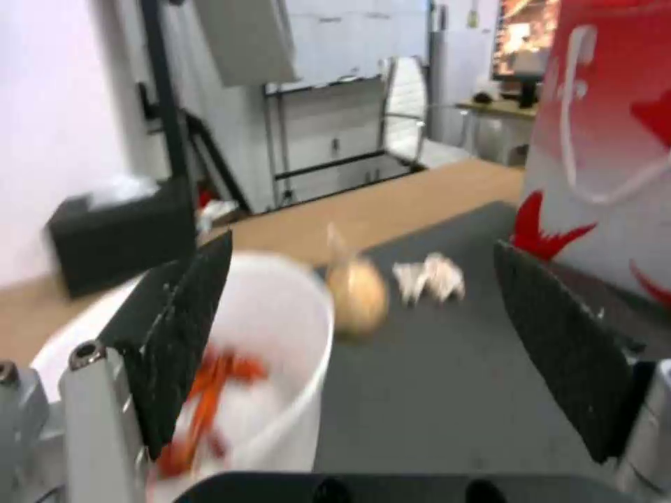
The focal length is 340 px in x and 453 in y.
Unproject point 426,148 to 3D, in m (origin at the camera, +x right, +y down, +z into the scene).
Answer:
(0.702, -0.593, 2.596)

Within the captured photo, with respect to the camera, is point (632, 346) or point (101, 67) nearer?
point (632, 346)

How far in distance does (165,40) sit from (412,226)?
0.58m

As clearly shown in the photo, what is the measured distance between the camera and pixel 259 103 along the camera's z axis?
9.265 feet

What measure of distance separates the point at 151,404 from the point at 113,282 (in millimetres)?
565

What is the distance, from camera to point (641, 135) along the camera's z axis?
337mm

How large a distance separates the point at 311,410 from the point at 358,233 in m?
0.43

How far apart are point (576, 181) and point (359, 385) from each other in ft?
1.06

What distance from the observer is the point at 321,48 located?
9.075 feet

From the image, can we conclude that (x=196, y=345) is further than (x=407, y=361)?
No

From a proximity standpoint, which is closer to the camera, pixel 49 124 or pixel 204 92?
pixel 49 124

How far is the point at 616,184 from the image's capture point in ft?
1.22

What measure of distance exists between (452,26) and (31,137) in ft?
11.75

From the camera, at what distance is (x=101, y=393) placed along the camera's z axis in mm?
67

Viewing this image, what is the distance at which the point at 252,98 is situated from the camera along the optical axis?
2781mm

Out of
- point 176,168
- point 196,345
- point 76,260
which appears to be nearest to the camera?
point 196,345

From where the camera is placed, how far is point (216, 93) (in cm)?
264.8

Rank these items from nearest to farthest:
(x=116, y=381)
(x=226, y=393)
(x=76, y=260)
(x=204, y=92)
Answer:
(x=116, y=381) < (x=226, y=393) < (x=76, y=260) < (x=204, y=92)

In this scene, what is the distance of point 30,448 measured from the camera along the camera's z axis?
0.234ft

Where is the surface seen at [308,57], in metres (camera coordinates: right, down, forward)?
(-0.211, -1.176, 2.738)

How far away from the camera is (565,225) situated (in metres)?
0.45

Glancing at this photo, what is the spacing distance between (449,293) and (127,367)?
42.0 centimetres

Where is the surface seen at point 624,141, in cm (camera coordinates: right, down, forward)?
(30.1, -8.6, 35.1)
